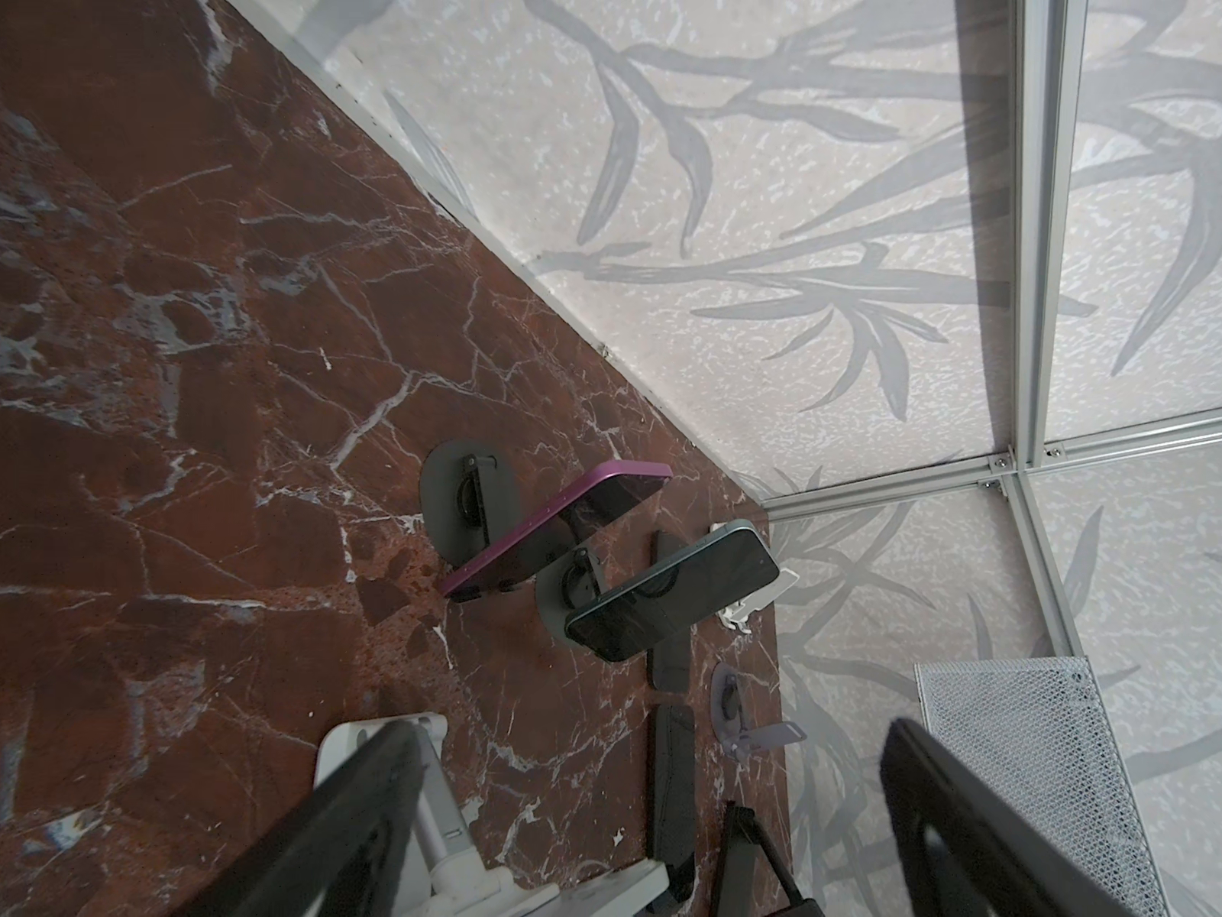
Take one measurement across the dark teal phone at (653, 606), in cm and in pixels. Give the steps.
Real span ≈ 14.5 cm
Edges: (585, 645), (764, 544)
Span in the image = sqrt((764 - 585)^2 + (645 - 544)^2) = 206 px
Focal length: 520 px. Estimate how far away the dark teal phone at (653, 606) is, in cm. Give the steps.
Depth = focal length * real span / span in the image = 520 * 14.5 / 206 = 36.6 cm
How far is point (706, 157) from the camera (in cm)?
39.7
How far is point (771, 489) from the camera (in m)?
0.894
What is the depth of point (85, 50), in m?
0.224
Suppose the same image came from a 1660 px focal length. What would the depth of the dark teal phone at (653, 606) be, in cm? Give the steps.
Depth = focal length * real span / span in the image = 1660 * 14.5 / 206 = 116.8 cm
